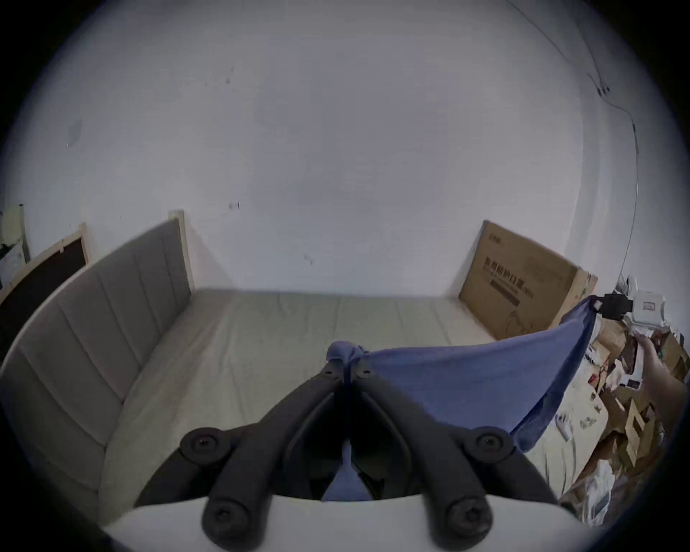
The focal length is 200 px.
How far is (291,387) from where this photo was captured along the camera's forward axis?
506 mm

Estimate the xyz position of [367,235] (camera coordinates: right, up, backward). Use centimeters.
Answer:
(10.0, 18.5, -89.8)

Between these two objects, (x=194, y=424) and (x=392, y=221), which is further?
(x=392, y=221)

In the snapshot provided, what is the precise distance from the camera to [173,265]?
65.2 centimetres

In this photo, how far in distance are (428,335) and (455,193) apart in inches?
27.01

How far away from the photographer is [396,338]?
2.486ft

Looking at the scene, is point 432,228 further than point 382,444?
Yes

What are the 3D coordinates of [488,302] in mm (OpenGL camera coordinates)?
(755, -136, -902)

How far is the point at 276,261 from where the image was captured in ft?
2.91

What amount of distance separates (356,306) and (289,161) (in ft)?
2.25

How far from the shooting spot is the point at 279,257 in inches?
34.63

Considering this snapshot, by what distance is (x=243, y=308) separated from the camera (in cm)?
78.2

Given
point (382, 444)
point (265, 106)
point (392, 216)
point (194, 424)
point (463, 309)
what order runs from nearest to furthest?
point (382, 444) < point (194, 424) < point (265, 106) < point (392, 216) < point (463, 309)

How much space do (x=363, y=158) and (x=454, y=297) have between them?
0.94 metres

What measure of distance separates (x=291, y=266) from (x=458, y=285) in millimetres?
957

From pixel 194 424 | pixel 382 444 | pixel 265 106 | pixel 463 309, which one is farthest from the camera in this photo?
pixel 463 309

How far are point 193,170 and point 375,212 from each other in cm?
82.6

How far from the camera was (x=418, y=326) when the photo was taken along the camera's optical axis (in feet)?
2.77

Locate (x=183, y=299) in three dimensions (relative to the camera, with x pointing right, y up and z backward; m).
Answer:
(-0.721, -0.099, -0.724)

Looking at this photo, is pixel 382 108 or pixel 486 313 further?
pixel 486 313

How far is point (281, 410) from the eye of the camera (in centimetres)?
6.4

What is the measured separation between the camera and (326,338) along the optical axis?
2.329 ft

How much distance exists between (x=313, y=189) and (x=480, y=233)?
924 mm
